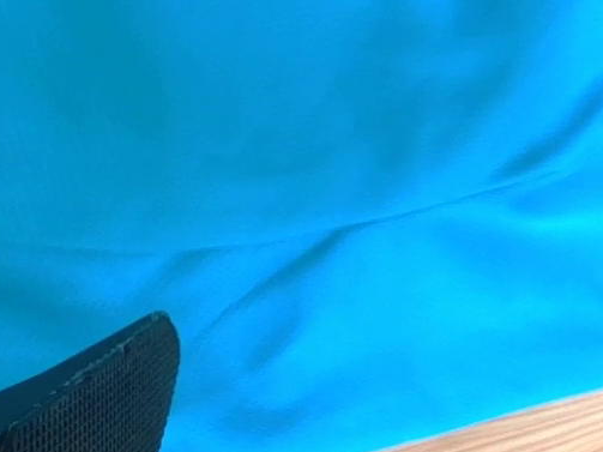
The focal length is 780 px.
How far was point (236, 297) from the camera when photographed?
20.9 centimetres

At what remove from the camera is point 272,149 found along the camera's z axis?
0.635 ft

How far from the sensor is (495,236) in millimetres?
228

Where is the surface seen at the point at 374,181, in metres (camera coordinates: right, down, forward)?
(0.020, -0.012, 0.206)

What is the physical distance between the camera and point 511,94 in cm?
20.8

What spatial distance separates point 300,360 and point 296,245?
3.7cm

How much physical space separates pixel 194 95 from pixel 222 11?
0.066 ft

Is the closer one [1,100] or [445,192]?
[1,100]

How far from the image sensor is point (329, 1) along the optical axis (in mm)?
182

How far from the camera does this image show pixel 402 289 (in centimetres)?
22.5

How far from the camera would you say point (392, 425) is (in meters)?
0.25

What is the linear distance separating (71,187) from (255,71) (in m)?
0.05

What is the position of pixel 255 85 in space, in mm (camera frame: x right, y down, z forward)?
(-10, -33, 186)

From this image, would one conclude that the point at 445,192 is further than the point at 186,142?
Yes

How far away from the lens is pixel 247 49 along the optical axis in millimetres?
182

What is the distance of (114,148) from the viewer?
0.598 feet

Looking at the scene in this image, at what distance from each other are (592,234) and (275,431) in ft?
0.38

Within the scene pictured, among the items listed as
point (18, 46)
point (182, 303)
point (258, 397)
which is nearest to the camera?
point (18, 46)

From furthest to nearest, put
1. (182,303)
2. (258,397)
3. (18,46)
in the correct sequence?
(258,397) → (182,303) → (18,46)

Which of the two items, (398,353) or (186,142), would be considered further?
(398,353)

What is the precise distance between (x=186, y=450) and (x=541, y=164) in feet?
0.43

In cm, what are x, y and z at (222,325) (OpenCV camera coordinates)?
(-2.0, 2.6, 21.1)

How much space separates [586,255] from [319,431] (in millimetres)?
101
